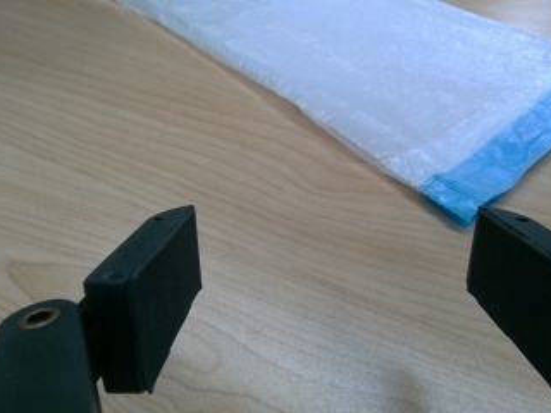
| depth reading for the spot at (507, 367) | 4.8 inches |
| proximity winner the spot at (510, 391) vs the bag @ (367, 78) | The spot at (510, 391) |
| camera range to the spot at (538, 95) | 9.2 inches |
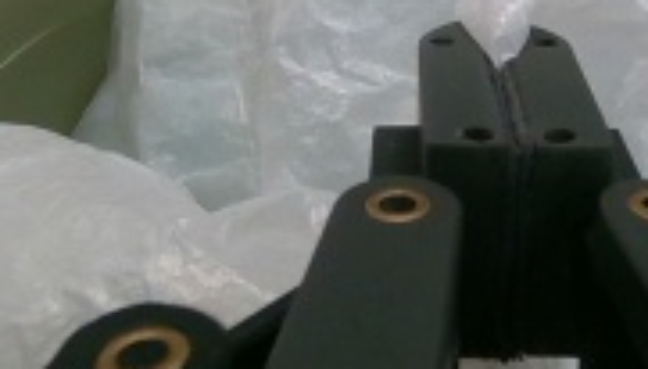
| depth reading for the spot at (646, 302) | 2.5 inches |
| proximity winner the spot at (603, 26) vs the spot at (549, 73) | The spot at (549, 73) |
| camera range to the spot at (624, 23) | 5.4 inches |
